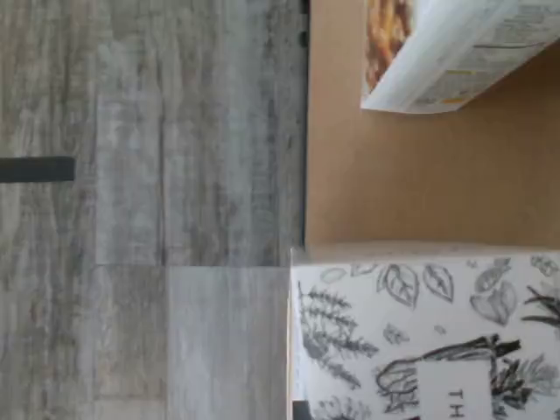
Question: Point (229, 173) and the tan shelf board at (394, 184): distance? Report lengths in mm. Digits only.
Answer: 131

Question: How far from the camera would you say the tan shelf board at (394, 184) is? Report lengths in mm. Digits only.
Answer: 317

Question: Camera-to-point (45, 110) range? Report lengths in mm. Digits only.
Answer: 392

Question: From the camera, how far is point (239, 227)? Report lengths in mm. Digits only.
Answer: 391

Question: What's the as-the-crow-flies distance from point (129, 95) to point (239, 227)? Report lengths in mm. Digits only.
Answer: 127

